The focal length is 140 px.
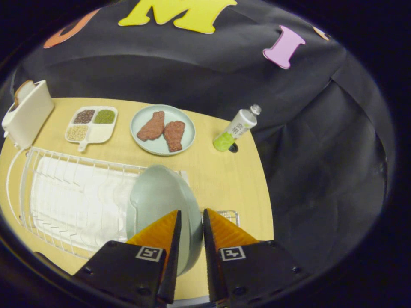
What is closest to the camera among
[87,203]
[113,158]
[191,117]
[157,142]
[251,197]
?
[87,203]

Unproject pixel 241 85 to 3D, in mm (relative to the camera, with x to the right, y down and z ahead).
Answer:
(170, -355, 535)

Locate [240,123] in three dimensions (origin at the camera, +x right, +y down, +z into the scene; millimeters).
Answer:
(100, -101, 375)

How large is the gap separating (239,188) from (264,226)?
207mm

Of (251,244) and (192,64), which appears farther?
(192,64)

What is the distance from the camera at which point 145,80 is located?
43.6 cm

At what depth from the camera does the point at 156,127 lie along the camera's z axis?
41.7 cm

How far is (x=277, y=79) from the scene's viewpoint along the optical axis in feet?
1.64

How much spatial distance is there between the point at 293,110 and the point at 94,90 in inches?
41.66

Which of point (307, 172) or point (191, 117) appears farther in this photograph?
point (307, 172)

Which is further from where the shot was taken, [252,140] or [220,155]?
[252,140]

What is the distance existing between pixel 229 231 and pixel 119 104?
0.57 m

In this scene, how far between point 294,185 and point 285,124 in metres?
0.46

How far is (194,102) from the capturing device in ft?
1.97

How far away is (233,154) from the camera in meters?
0.53

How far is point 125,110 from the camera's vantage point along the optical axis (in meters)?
0.43

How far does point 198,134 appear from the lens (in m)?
0.51

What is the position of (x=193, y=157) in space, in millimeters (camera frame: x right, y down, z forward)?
(-39, 15, 443)

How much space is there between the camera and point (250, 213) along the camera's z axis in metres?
0.42

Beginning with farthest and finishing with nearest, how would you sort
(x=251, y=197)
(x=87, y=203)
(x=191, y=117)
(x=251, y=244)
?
(x=191, y=117)
(x=251, y=197)
(x=87, y=203)
(x=251, y=244)

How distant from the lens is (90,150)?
292mm

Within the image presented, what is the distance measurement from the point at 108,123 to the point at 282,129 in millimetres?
969

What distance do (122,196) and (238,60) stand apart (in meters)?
0.66
